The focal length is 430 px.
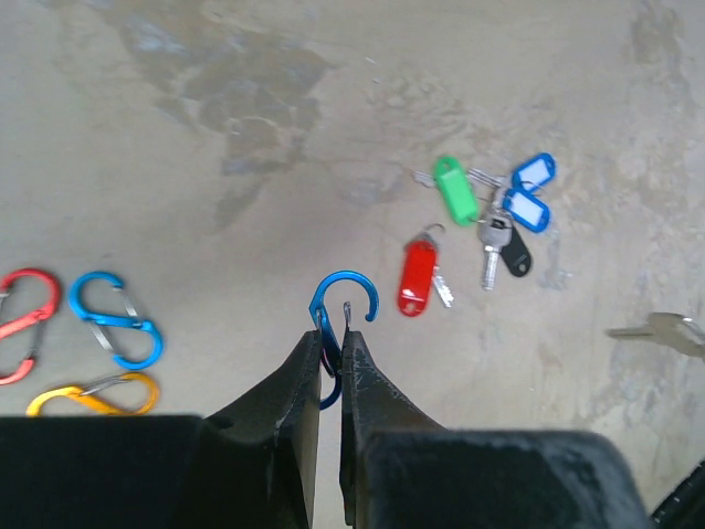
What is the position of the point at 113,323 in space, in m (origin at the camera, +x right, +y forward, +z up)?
(-0.112, 0.201, -0.027)

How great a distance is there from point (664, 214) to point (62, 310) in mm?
472

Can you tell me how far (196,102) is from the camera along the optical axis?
0.222 metres

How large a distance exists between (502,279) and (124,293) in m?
0.240

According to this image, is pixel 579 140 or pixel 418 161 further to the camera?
pixel 579 140

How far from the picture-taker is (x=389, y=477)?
3.0 cm

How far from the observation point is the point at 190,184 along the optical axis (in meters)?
0.220

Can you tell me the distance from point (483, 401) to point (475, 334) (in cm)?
4.8

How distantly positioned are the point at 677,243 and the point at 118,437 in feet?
1.625

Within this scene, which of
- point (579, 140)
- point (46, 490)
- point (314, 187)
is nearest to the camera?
point (46, 490)

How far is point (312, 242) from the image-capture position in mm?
247

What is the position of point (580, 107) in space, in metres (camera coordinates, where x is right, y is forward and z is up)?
(0.186, 0.345, 0.128)

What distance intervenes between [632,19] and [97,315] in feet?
1.550

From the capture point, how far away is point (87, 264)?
7.88 inches

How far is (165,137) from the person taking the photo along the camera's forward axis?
21.5cm

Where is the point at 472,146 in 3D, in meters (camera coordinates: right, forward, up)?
(0.083, 0.297, 0.082)

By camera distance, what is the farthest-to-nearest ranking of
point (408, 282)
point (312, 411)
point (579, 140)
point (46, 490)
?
point (579, 140) > point (408, 282) > point (312, 411) > point (46, 490)

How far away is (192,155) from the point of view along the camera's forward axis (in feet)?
0.723

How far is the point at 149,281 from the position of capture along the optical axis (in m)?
0.211

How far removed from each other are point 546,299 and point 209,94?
0.271m

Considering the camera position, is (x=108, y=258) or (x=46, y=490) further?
(x=108, y=258)

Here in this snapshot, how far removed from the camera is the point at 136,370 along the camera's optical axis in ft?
0.682

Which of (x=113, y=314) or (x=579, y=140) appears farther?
(x=579, y=140)
